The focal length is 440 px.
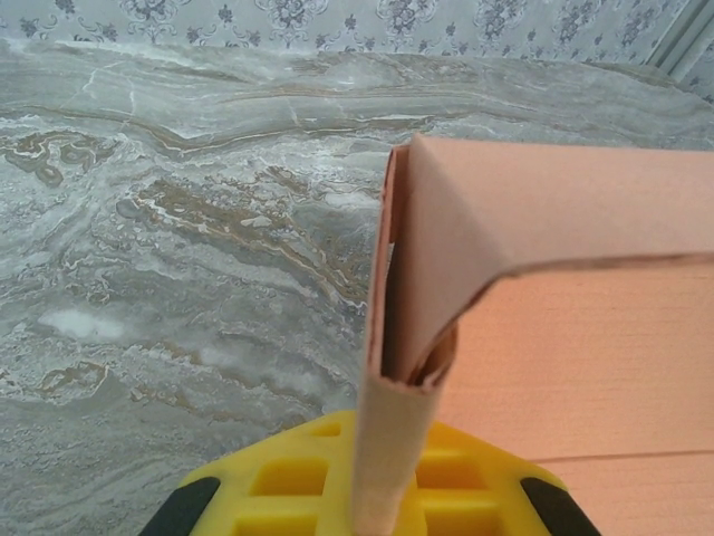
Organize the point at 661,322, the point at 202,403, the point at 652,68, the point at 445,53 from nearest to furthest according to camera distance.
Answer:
1. the point at 661,322
2. the point at 202,403
3. the point at 445,53
4. the point at 652,68

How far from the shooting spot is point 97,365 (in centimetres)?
17.4

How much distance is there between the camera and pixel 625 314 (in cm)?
11.1

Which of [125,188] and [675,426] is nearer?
[675,426]

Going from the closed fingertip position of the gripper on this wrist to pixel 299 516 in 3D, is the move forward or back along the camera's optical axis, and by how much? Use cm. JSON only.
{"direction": "back", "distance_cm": 3.6}

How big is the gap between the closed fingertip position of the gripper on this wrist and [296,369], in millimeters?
104

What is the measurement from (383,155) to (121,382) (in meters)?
0.22

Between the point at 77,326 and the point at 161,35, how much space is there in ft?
0.94

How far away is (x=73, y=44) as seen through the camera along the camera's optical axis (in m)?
0.32

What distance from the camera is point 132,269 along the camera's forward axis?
20.6 cm

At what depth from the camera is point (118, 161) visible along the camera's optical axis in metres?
0.25

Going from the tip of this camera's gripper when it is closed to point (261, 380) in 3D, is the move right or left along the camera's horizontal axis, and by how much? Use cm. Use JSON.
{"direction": "left", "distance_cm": 4.4}

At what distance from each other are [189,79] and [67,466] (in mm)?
269

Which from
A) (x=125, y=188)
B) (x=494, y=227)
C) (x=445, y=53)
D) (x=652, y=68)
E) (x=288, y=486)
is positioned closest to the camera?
(x=494, y=227)

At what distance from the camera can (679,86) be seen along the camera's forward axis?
55.0cm

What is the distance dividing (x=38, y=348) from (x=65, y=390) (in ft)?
0.07

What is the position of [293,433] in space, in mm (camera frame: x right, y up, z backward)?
(-12, -29, -77)

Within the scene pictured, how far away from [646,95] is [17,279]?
611 mm

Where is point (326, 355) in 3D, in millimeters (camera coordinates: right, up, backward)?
(-16, -39, -199)

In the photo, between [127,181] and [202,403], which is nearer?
[202,403]

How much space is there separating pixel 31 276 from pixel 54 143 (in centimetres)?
9.7

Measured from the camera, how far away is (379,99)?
361 millimetres

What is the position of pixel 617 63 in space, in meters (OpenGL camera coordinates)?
(0.327, 0.263, -0.554)

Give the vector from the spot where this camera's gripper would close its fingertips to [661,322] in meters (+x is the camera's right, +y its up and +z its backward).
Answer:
(0.077, 0.021, -0.021)

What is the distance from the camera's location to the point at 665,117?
1.551 ft

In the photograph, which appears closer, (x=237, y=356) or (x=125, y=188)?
(x=237, y=356)

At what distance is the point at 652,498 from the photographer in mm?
131
